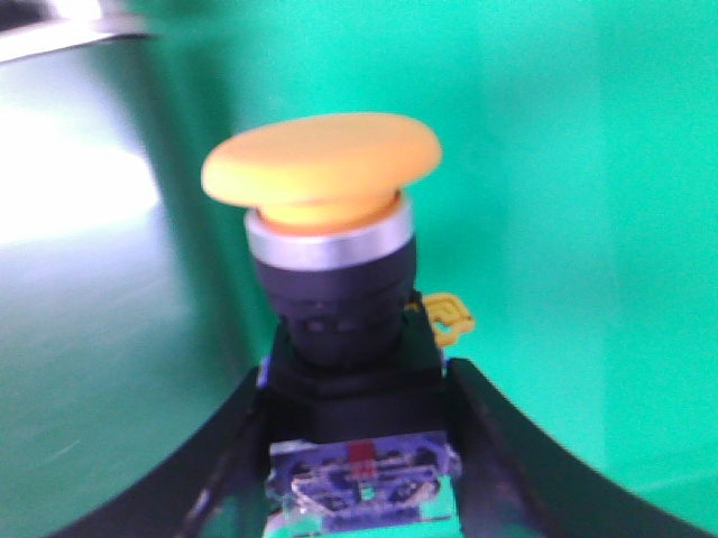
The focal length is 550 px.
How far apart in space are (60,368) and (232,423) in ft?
0.332

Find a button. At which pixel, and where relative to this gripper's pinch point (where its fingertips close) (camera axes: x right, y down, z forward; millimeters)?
(331,258), offset (-7, -32, -29)

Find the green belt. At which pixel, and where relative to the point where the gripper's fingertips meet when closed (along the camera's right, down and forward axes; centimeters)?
(583, 224), offset (8.6, -4.4, 9.9)

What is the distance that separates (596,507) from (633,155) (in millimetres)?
176

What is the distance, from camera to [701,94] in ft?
0.670

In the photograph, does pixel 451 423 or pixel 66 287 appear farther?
pixel 66 287

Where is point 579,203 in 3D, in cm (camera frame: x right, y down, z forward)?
(8.6, -2.0, 21.3)

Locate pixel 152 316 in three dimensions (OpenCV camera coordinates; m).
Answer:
(-0.060, 0.018, 0.164)

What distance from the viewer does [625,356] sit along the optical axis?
0.234m

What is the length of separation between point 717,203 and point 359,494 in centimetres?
19.1

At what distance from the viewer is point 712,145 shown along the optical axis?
210mm

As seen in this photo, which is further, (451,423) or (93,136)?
(93,136)

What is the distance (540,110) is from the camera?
0.659ft

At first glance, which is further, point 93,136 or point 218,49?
point 218,49

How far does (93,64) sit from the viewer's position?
14.6 centimetres

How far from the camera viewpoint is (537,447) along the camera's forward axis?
3.15 inches

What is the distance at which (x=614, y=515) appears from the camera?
0.064 meters

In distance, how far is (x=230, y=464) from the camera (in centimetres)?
8.0
